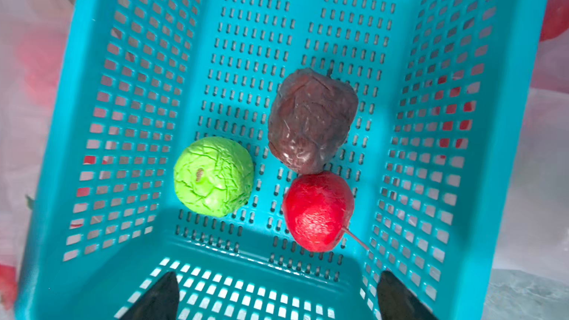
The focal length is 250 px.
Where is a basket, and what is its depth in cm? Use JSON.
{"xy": [207, 10], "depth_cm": 25.4}
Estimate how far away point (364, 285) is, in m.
0.22
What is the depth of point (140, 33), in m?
0.19
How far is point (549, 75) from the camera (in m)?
0.14
